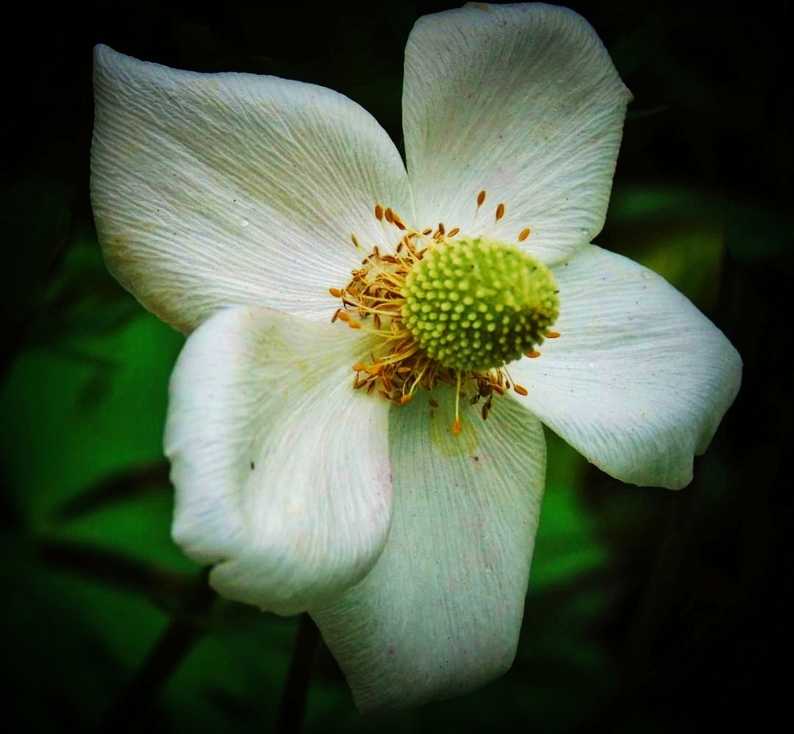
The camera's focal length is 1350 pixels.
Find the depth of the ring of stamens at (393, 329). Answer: 0.097 m
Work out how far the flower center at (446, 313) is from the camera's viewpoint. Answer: 0.094 m
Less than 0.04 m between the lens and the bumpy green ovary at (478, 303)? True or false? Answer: false
